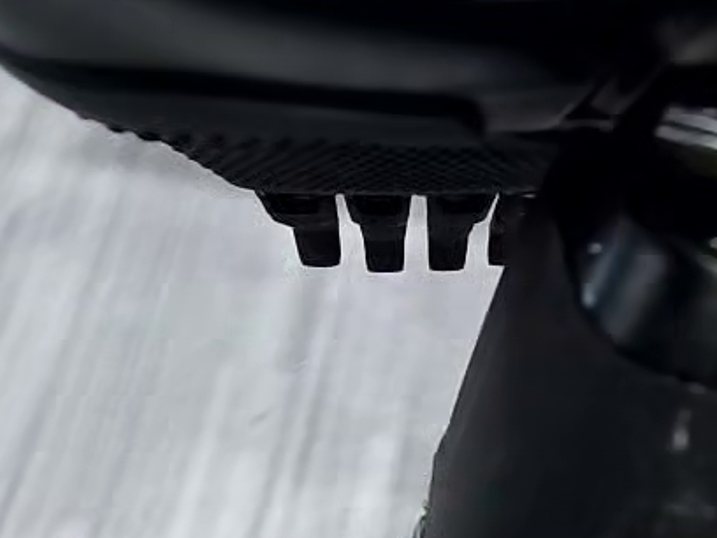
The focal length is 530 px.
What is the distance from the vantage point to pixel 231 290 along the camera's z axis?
68.9 cm

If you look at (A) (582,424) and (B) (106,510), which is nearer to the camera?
(A) (582,424)

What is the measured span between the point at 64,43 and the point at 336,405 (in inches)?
23.10

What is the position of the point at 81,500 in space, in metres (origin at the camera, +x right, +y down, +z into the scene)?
(-0.305, 0.258, 0.608)

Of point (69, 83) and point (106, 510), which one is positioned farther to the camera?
point (106, 510)

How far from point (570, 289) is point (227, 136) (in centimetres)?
4.2

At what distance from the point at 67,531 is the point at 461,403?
654 mm

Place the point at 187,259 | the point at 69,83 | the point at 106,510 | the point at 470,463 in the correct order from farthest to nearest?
the point at 187,259 > the point at 106,510 > the point at 470,463 > the point at 69,83

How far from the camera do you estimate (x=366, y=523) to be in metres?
0.552

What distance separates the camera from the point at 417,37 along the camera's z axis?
4.4 cm

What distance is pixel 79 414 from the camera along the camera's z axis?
0.651 meters

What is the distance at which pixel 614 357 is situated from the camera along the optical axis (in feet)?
0.197

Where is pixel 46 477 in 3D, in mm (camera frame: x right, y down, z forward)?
(-349, 236, 625)

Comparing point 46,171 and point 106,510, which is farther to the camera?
point 46,171

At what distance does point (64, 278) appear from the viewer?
732mm

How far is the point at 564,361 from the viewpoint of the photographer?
6.6 centimetres

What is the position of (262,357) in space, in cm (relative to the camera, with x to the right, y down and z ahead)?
(-11.2, 10.7, 64.7)

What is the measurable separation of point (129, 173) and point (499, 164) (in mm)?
799

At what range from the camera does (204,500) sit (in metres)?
0.587

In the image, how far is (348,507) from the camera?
56.1 cm

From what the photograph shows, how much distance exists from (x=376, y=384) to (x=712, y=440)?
57.0 centimetres

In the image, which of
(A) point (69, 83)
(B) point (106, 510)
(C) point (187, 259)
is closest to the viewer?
(A) point (69, 83)
